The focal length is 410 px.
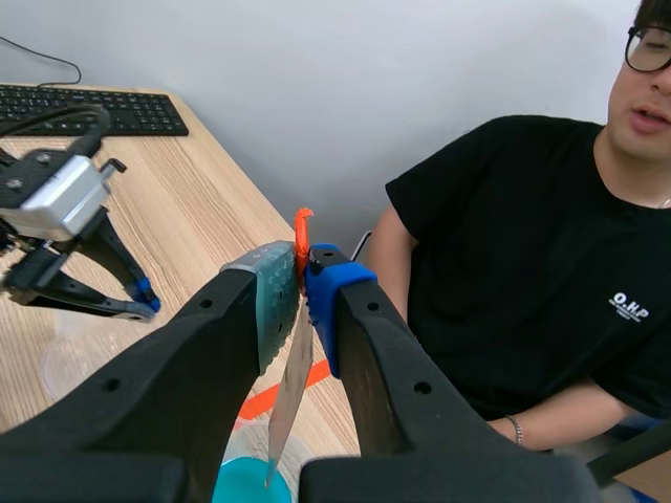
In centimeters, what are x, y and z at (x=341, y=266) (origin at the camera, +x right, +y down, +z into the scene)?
(0.0, 0.5, 11.0)

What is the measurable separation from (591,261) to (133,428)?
0.646 meters

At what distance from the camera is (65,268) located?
45.3cm

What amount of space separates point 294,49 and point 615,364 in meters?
0.768

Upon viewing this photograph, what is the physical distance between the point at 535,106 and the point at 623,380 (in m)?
0.534

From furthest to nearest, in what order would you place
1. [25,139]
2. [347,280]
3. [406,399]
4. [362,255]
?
1. [362,255]
2. [25,139]
3. [347,280]
4. [406,399]

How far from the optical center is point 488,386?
0.673 metres

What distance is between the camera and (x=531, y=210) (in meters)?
0.605

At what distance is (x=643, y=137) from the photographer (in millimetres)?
477

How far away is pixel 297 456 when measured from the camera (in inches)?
15.85

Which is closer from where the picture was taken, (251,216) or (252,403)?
(252,403)

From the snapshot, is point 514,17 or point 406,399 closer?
point 406,399

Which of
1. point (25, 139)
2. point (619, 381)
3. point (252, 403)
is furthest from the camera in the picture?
point (619, 381)

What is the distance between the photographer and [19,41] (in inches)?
29.79

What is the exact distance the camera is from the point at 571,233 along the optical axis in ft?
1.915

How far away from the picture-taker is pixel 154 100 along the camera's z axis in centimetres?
73.9

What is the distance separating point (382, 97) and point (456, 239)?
33.6cm

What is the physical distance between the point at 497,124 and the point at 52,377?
664 mm

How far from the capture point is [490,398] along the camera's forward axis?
0.686 metres

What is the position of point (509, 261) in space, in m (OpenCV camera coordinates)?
(0.255, 0.018, 0.624)

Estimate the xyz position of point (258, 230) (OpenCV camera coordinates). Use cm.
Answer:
(-12.6, -2.9, 62.3)

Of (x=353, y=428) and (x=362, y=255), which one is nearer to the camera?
(x=353, y=428)

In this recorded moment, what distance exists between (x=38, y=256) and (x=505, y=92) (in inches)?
32.21
